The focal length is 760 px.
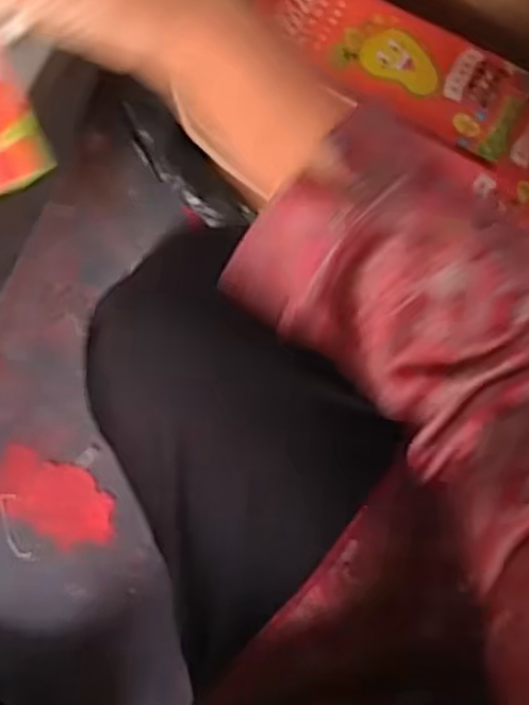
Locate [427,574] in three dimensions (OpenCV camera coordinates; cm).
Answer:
(6.7, 8.8, 33.7)

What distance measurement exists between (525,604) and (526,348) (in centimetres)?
8.0

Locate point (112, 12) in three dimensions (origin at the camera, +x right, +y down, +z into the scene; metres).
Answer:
(-0.047, -0.106, 0.221)

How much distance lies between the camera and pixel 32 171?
0.304 metres

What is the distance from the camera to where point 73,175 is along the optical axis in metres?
0.781

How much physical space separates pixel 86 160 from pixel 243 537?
0.542 metres

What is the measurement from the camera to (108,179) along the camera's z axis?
2.604ft

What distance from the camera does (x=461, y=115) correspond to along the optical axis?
1.994 ft

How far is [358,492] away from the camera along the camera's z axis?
13.61 inches

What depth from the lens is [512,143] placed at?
60.9 centimetres

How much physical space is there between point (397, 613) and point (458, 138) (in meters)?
0.397

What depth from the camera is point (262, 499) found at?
13.72 inches

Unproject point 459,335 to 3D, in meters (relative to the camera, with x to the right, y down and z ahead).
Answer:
(0.069, -0.008, 0.275)

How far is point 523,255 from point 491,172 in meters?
0.371

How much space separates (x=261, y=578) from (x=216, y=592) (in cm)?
2.7

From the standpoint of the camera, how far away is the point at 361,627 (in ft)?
1.117

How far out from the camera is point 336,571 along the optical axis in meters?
0.347

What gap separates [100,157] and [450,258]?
1.982ft
